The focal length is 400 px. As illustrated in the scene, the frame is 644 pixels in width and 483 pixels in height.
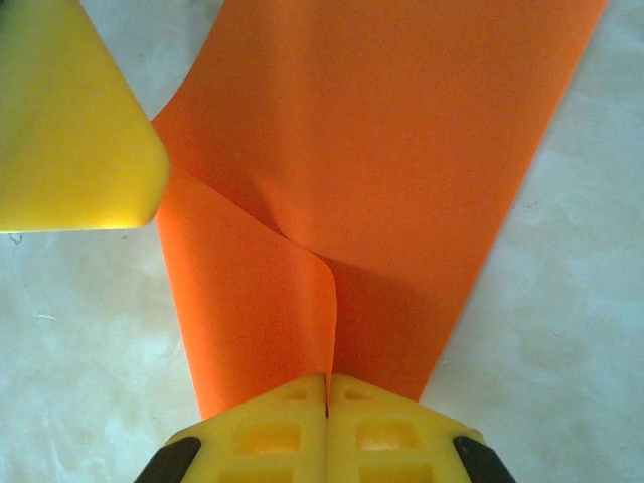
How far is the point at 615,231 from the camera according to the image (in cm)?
8.2

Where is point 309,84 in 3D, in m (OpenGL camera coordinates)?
(-0.003, 0.044, -0.106)

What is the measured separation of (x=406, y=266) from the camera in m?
0.092

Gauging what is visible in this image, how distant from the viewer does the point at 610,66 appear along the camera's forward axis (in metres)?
0.085

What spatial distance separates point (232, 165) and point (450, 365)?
7.6 centimetres

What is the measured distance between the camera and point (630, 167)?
8.2cm

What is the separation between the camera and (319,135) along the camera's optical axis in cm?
10.4

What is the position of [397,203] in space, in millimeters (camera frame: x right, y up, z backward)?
(18, 10, -95)

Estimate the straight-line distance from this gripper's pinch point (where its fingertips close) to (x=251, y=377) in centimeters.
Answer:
2.0

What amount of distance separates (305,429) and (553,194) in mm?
71

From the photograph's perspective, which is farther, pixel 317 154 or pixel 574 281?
pixel 317 154

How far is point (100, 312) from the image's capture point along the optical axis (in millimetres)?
122

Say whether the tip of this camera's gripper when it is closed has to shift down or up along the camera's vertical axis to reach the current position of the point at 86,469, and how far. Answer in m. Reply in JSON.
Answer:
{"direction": "down", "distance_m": 0.031}

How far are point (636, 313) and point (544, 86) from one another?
0.171 ft

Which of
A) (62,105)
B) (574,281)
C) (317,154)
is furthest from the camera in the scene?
(317,154)

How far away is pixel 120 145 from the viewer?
6.4cm

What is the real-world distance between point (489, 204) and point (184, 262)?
8.1 cm

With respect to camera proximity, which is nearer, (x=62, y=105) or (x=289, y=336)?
(x=62, y=105)

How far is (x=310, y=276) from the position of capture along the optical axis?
0.327ft

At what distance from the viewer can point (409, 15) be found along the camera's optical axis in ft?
0.325

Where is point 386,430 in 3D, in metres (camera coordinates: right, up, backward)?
(0.012, -0.033, -0.071)

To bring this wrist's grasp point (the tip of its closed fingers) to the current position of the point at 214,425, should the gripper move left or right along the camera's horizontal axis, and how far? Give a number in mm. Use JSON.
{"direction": "left", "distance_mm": 19}

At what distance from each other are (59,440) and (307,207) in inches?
4.16

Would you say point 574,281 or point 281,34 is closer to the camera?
point 574,281

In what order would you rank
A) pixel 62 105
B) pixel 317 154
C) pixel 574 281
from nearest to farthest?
pixel 62 105, pixel 574 281, pixel 317 154

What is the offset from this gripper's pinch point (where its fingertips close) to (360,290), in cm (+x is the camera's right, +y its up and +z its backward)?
(0.9, 2.5, -0.2)

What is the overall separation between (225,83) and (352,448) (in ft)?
0.333
